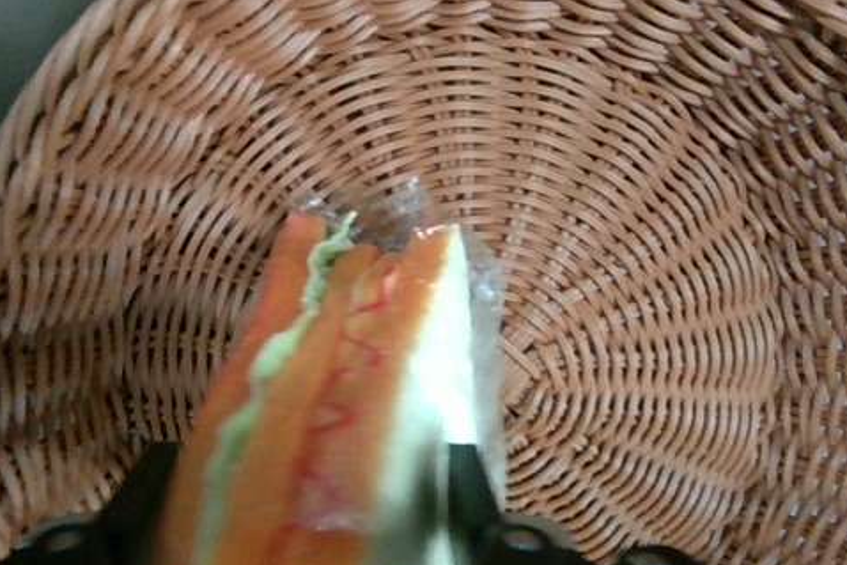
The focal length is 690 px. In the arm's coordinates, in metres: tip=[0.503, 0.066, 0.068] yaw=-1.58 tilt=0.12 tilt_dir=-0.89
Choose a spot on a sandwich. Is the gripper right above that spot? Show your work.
Sandwich: at (346, 406)
Spot straight below the gripper: (317, 475)
Offset right in the image ≈ 0.006 m
Offset up in the image ≈ 0.024 m
Image right, in the arm's axes = (cos(yaw), sin(yaw)) = (cos(-1.58), sin(-1.58)) = (-0.009, -1.000)
Image up, in the arm's axes = (-sin(yaw), cos(yaw)) = (1.000, -0.009)
Move = offset right * image right + offset up * image up = 0.006 * (-0.009, -1.000) + 0.024 * (1.000, -0.009) = (0.024, -0.006) m
Goal = tip + move = (0.503, 0.066) + (0.024, -0.006) = (0.527, 0.060) m
Length of the move = sqrt(0.024^2 + (-0.006)^2) = 0.025 m
Lined up (within 0.02 m)? 0.025 >= 0.02, so no
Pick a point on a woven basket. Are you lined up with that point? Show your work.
Woven basket: at (647, 174)
Spot straight below the gripper: (317, 475)
Offset right in the image ≈ 0.105 m
Offset up in the image ≈ 0.072 m
Image right, in the arm's axes = (cos(yaw), sin(yaw)) = (cos(-1.58), sin(-1.58)) = (-0.009, -1.000)
Image up, in the arm's axes = (-sin(yaw), cos(yaw)) = (1.000, -0.009)
Move = offset right * image right + offset up * image up = 0.105 * (-0.009, -1.000) + 0.072 * (1.000, -0.009) = (0.071, -0.106) m
Goal = tip + move = (0.503, 0.066) + (0.071, -0.106) = (0.574, -0.040) m
Length of the move = sqrt(0.071^2 + (-0.106)^2) = 0.128 m
Lined up (within 0.02 m)? 0.128 >= 0.02, so no
